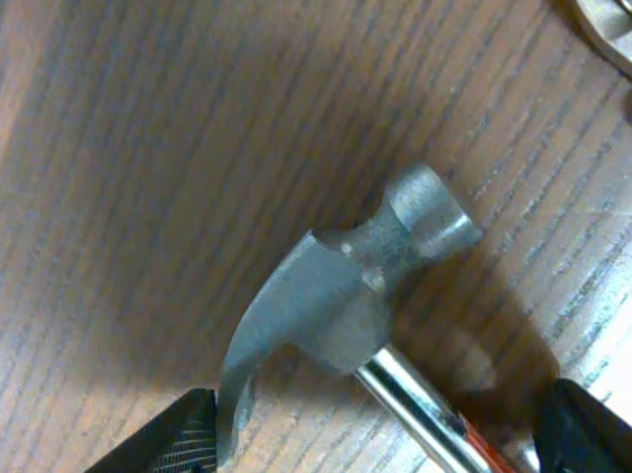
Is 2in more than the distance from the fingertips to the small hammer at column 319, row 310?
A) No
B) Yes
B
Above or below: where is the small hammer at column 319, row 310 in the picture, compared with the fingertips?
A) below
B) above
B
